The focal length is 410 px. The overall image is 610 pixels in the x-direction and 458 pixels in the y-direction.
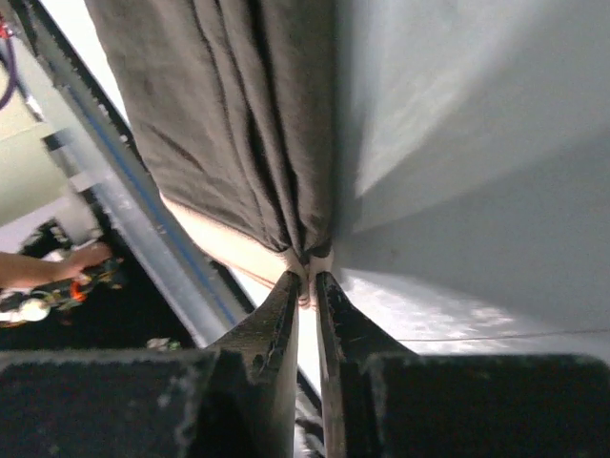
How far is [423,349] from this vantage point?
0.441ft

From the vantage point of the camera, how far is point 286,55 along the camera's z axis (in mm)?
89

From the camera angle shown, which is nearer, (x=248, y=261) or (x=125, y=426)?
(x=125, y=426)

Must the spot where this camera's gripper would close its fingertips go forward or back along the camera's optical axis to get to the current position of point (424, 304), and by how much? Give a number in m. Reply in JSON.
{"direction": "back", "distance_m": 0.030}

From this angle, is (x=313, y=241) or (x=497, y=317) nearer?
(x=497, y=317)

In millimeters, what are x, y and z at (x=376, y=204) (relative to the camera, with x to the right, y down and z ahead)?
(19, -7, 111)

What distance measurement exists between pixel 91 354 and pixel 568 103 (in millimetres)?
69

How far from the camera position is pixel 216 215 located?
0.174m

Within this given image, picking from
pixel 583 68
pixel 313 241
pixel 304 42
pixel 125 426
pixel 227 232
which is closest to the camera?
pixel 125 426

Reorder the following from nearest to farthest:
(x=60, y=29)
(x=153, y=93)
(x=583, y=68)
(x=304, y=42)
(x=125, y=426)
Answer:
(x=125, y=426) → (x=583, y=68) → (x=304, y=42) → (x=153, y=93) → (x=60, y=29)

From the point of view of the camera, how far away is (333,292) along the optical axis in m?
0.117

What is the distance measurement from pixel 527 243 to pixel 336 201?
5.9 centimetres

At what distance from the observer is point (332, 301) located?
109mm

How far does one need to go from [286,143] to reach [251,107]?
15mm

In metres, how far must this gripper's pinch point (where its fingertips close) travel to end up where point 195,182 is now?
0.063

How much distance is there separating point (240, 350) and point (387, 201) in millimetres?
54

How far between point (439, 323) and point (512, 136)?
66 millimetres

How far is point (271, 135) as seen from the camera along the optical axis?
0.108m

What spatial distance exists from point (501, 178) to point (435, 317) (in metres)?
0.055

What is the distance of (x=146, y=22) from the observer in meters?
0.129

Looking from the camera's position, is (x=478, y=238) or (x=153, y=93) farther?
(x=153, y=93)

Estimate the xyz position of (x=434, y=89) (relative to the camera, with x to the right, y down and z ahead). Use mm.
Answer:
(24, -26, 77)

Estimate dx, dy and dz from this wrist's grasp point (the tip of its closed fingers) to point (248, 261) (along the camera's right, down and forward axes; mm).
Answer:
(-27, -3, 33)

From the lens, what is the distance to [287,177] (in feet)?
0.385

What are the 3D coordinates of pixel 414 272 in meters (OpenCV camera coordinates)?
(0.031, 0.012, 0.115)

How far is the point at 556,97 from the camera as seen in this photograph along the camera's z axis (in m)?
0.061

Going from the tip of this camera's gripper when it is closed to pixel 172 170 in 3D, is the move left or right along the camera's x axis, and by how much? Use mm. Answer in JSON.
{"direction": "left", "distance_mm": 58}
